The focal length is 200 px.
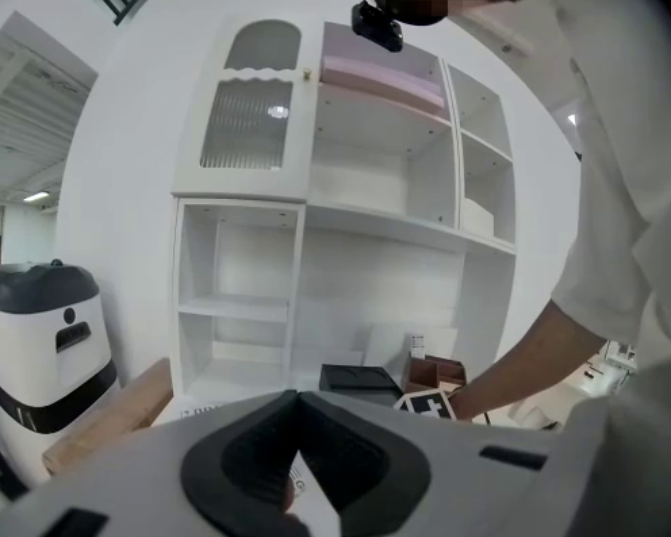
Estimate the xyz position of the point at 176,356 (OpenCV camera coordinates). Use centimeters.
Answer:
(-37.4, 20.5, 36.3)

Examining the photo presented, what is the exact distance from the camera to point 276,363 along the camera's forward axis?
64.2 cm

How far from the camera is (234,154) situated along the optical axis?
378 mm

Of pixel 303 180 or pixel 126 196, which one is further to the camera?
pixel 126 196

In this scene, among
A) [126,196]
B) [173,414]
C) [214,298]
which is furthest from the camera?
[126,196]

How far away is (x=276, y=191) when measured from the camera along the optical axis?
39.5 cm

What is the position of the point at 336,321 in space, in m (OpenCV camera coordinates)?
(0.005, 0.194, 0.738)

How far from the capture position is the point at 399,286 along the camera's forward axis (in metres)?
0.777

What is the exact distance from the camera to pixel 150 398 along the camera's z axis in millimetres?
390

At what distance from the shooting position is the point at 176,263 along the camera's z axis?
14.35 inches

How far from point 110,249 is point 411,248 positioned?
1287 mm

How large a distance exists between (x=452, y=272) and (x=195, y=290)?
36.57 inches

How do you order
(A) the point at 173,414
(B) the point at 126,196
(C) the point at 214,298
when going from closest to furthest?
1. (A) the point at 173,414
2. (C) the point at 214,298
3. (B) the point at 126,196

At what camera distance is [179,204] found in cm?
36.3

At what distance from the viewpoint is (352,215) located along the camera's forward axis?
0.491 metres

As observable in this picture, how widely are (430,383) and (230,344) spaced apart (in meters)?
0.696

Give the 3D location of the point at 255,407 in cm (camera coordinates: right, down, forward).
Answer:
(-3.5, 6.3, 7.4)

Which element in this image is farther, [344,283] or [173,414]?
[344,283]

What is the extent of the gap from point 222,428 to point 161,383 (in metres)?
0.763

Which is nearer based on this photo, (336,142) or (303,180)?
(303,180)

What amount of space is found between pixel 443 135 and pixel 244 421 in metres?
0.772

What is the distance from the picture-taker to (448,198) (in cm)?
54.6

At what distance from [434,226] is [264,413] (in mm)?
543
